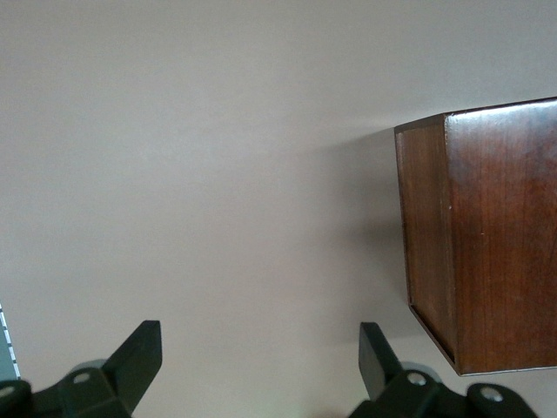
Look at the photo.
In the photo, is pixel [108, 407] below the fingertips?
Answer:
yes
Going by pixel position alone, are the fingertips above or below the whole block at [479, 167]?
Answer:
below
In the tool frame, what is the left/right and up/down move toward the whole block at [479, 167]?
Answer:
9.7 inches to the right and 3.7 inches up
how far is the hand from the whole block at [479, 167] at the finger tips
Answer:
14.3 inches
